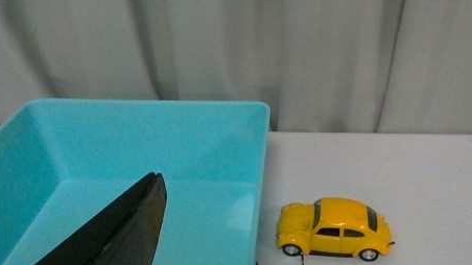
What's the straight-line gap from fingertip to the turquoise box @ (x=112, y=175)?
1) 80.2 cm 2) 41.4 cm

2) 41.4 cm

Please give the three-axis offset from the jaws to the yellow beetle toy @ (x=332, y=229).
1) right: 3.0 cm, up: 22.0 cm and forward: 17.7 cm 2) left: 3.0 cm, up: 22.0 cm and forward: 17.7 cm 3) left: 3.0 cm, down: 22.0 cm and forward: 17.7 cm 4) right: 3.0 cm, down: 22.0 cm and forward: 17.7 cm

4) right: 3.0 cm, down: 22.0 cm and forward: 17.7 cm

